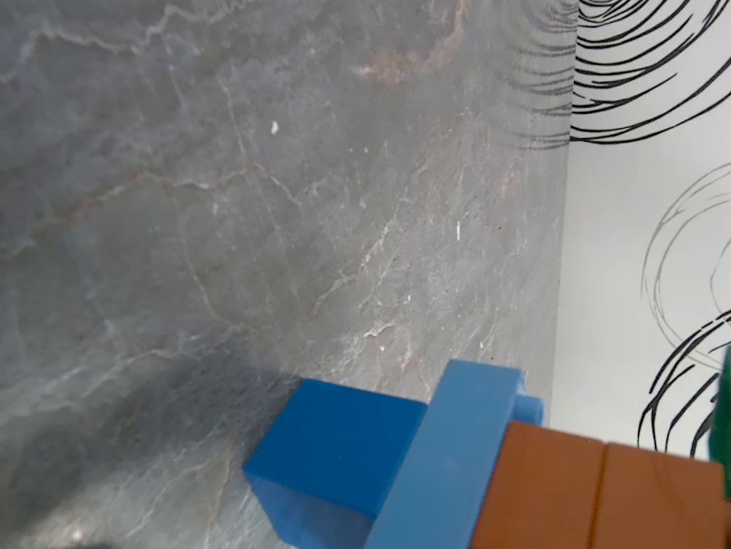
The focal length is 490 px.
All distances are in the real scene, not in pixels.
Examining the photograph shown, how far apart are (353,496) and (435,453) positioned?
0.84 inches

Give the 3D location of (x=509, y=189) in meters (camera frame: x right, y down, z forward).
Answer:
(0.092, -0.049, 0.335)

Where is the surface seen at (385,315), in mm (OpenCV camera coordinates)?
(7, 15, 185)

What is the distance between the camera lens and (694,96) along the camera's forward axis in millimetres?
533

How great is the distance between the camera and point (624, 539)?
0.086 meters

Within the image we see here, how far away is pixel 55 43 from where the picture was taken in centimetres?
7.7

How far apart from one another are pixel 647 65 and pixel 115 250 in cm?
59.8

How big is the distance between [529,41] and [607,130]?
0.857ft

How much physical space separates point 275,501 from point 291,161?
82 mm

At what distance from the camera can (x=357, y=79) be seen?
15.8 cm

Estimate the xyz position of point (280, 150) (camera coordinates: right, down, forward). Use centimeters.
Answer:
(-2.2, -2.9, 12.6)

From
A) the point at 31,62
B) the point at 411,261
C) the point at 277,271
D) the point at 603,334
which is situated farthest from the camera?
the point at 603,334

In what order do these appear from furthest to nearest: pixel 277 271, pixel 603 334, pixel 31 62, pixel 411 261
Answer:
1. pixel 603 334
2. pixel 411 261
3. pixel 277 271
4. pixel 31 62

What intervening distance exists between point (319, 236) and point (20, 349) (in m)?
0.085

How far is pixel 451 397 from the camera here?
0.365ft

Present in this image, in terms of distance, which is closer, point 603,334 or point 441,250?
point 441,250

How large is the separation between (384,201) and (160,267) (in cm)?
9.9

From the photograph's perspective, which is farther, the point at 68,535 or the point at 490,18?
the point at 490,18

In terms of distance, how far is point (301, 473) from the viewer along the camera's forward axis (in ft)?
0.375

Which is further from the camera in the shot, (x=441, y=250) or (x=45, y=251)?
(x=441, y=250)

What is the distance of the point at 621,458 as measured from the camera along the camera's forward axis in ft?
0.319

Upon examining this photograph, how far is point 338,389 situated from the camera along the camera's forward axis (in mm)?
132

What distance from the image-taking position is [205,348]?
4.14 inches
